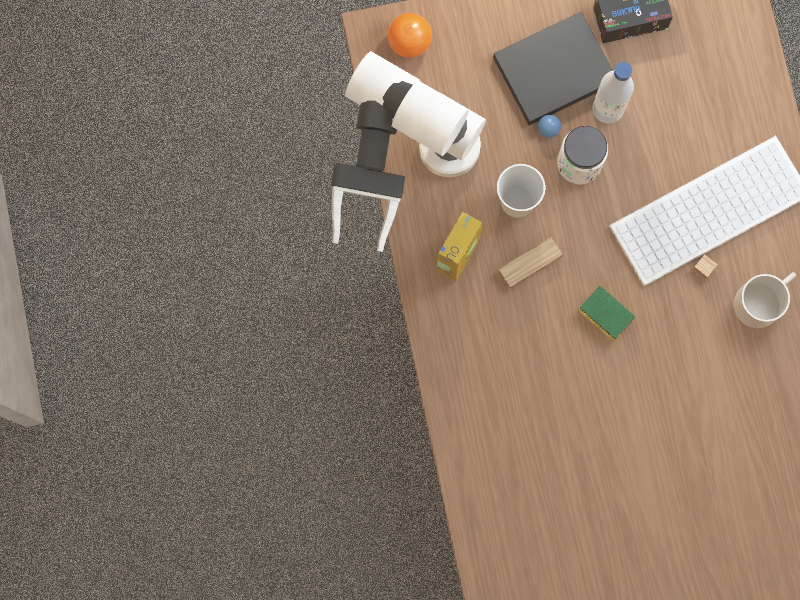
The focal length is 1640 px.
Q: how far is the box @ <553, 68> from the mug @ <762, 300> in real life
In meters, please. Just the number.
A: 0.58
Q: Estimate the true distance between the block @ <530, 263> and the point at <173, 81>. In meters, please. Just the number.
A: 1.43
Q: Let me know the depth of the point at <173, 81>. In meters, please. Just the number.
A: 4.10
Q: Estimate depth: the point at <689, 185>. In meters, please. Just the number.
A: 3.05
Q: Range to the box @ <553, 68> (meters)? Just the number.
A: 3.08
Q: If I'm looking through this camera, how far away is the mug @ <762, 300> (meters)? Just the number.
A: 3.02
